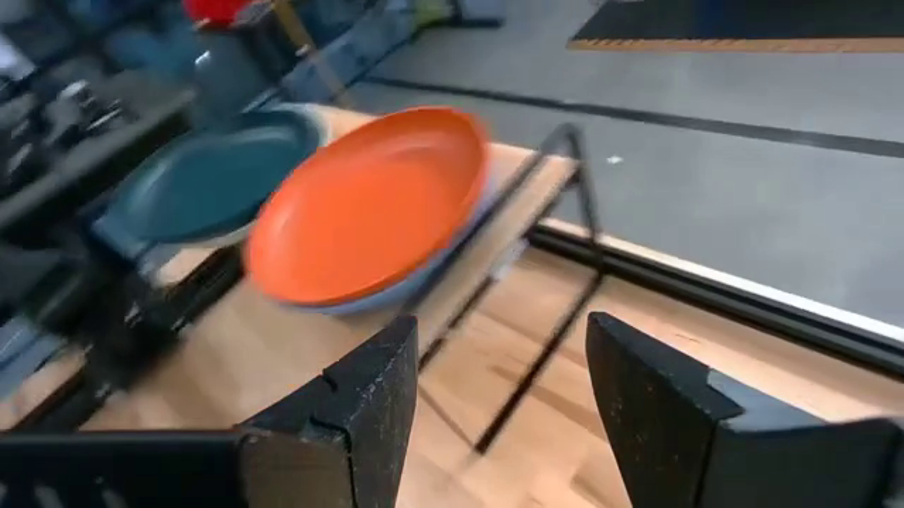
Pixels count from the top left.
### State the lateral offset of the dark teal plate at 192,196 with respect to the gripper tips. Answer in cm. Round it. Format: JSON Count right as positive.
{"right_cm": -27}

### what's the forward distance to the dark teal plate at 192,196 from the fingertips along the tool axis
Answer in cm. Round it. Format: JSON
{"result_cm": 34}

